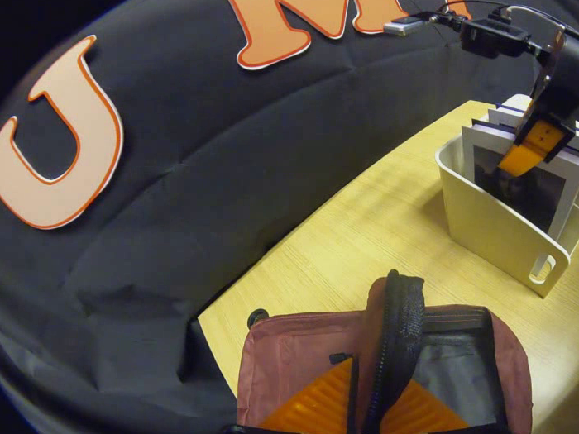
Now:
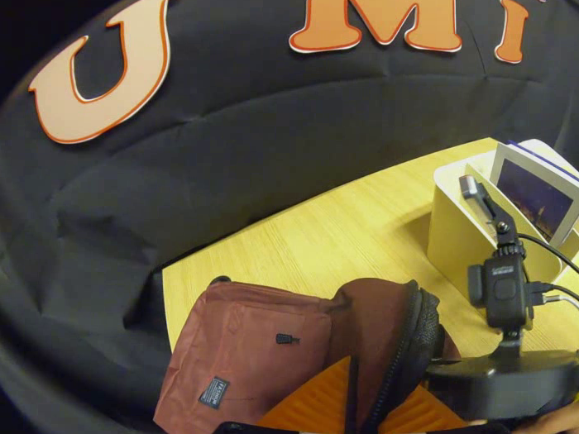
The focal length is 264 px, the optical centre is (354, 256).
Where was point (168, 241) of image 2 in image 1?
[194, 291]
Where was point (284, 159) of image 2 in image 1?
[279, 179]
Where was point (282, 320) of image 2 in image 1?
[331, 340]
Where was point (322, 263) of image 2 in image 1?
[349, 271]
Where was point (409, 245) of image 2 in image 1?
[430, 230]
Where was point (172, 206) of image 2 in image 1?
[185, 255]
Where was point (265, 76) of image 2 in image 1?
[228, 104]
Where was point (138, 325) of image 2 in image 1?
[193, 375]
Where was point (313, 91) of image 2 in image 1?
[283, 104]
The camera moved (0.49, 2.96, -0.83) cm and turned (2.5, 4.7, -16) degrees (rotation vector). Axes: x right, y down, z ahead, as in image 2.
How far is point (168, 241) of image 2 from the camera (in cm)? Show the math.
In image 1: (194, 291)
Lens distortion: too large to triangulate
Estimated depth ≈ 44.3 cm
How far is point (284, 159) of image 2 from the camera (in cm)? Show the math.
In image 1: (279, 179)
Lens distortion: too large to triangulate
Estimated depth ≈ 45.0 cm
